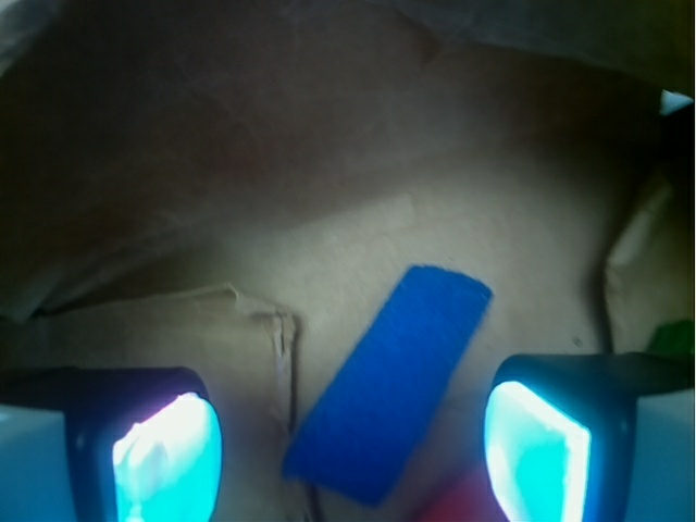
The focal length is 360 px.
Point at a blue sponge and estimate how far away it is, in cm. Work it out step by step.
Location: (351, 448)
Opposite edges: (327, 487), (460, 274)
Size in the image = √((460 - 327)² + (487 - 274)²) = 251 px
Physical size ≈ 6.8 cm
Distance = focal length · physical size / size in the image = 360 · 6.8 / 251 = 9.8 cm
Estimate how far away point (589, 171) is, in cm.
11.9
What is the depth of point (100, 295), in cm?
12.6
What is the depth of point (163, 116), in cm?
8.9
